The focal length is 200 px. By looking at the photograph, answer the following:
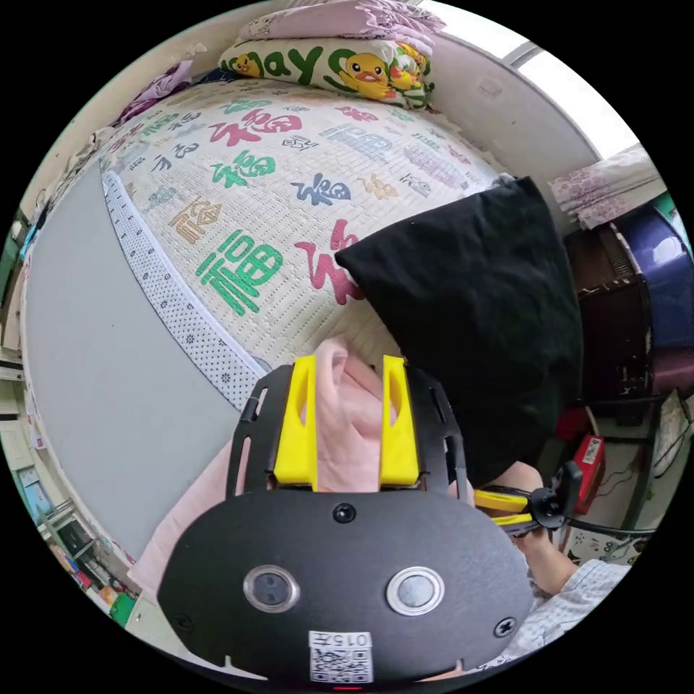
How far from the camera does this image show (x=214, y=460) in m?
0.155

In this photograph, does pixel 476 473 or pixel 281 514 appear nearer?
pixel 281 514

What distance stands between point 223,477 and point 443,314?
25.8 cm

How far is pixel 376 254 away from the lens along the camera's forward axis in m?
0.176

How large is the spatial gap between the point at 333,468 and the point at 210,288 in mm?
241

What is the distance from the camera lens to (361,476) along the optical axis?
17.6 cm

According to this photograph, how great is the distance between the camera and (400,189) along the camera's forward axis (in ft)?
0.977

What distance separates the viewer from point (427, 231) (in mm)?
168

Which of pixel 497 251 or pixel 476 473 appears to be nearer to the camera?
pixel 497 251

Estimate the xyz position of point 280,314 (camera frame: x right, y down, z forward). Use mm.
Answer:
(-80, -46, 221)

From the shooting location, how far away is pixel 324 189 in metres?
0.255

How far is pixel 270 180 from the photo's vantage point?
23.5cm

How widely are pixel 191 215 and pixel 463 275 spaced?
366 millimetres

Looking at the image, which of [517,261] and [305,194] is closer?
[517,261]

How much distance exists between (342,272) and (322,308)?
0.056 meters

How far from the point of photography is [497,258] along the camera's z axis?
0.169 metres

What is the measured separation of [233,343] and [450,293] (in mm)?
229

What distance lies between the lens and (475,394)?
0.212 metres

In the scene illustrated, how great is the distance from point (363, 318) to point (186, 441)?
0.254m

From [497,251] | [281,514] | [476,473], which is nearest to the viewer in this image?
[281,514]

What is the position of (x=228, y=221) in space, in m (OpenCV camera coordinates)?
(-0.168, -0.182, 0.214)

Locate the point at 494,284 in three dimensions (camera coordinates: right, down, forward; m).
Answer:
(0.150, -0.072, 0.172)

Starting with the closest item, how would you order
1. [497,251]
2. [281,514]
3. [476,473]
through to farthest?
[281,514]
[497,251]
[476,473]
